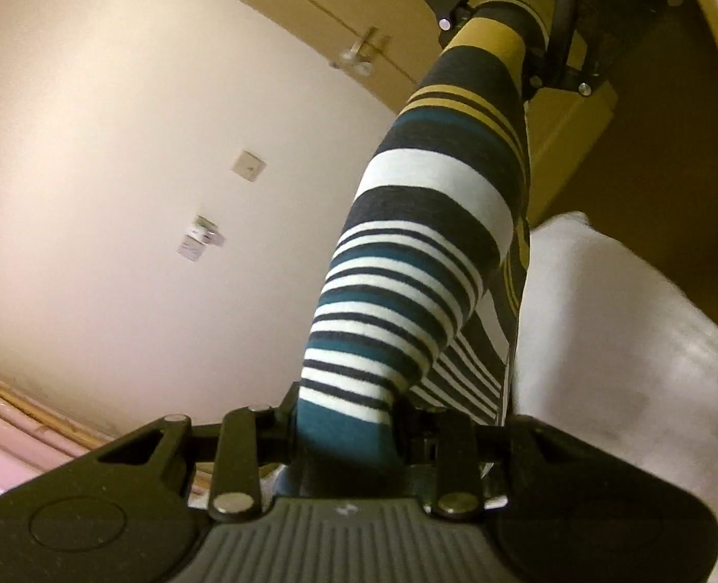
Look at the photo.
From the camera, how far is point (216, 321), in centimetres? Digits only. 156.1
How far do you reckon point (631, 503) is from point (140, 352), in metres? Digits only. 1.803
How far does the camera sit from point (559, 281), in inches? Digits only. 23.6
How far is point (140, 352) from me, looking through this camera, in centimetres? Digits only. 151.6
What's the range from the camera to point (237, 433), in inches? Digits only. 3.4
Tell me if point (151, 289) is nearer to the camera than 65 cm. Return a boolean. false
